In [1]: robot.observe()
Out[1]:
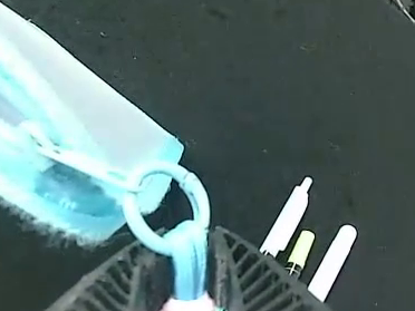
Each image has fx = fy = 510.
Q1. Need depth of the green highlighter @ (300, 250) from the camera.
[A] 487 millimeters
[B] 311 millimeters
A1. B

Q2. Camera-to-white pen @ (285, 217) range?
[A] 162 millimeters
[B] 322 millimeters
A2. B

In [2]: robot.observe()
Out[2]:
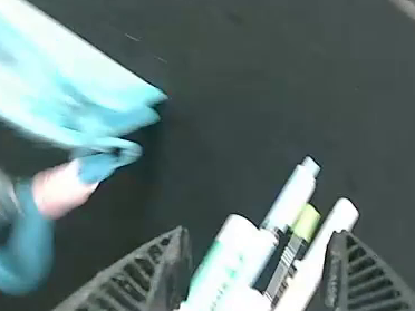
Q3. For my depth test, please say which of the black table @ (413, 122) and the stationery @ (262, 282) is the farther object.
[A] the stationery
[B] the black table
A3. B

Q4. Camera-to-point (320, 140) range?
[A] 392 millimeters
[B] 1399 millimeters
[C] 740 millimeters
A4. A

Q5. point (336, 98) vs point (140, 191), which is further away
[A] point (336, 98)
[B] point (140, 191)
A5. A

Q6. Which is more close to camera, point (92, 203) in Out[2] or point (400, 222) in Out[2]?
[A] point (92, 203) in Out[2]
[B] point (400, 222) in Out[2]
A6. A

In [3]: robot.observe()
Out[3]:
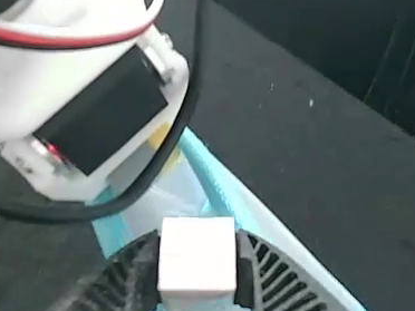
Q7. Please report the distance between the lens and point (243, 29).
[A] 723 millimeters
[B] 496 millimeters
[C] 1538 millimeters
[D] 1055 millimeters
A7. B

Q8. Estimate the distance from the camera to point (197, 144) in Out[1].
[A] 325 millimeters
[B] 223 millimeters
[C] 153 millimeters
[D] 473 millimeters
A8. A

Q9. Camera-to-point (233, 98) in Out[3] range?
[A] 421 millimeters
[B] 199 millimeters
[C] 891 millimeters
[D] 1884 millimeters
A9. A

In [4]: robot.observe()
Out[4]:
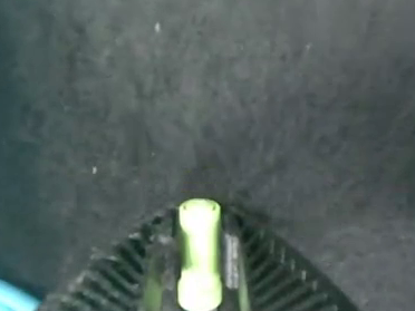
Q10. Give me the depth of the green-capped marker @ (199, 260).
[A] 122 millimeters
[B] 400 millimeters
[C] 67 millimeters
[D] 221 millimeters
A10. A

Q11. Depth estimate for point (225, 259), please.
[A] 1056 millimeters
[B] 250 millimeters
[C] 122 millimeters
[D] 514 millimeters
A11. C

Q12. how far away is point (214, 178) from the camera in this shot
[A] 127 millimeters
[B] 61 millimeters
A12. A

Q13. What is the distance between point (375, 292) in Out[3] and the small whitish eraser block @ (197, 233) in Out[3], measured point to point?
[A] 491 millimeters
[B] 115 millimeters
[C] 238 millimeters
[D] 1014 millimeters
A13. C

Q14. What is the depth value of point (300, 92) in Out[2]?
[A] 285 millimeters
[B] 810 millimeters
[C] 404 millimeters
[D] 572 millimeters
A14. C

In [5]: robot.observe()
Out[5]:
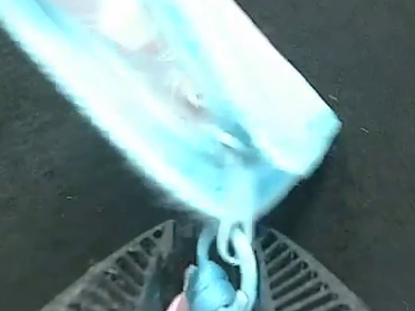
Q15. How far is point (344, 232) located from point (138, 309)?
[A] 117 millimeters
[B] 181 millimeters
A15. B

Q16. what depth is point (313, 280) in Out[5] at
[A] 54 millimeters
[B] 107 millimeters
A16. B

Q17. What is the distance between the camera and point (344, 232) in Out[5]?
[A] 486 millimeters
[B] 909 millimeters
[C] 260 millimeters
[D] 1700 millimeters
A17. C

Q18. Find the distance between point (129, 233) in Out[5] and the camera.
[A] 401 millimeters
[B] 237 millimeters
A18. B

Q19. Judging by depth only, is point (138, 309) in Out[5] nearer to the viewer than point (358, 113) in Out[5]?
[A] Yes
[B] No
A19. A

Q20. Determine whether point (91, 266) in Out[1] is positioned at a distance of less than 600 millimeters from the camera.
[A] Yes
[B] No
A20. A

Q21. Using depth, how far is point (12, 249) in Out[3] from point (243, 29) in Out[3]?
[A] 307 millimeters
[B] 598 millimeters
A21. A

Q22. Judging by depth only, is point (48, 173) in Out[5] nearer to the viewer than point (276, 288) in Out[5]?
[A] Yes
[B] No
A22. B

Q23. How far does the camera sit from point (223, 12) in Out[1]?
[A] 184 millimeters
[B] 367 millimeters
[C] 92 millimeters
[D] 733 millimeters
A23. B

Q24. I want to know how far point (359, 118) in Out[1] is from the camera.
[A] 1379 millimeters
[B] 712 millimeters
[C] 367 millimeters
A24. C

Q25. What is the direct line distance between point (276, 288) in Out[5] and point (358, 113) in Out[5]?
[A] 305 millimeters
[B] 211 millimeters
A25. B

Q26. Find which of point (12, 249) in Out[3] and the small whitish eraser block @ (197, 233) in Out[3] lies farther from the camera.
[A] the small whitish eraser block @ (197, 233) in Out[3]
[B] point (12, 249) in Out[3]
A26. B

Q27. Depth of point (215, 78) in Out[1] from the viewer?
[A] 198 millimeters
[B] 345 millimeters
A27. B

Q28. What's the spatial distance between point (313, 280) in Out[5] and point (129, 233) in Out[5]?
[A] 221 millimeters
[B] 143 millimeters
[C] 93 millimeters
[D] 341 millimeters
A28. B

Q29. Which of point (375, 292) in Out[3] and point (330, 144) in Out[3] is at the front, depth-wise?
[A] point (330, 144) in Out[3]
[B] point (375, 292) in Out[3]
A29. B

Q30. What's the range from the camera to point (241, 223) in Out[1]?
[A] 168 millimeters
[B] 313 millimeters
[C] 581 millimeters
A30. B

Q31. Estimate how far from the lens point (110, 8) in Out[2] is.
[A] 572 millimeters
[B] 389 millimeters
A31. B

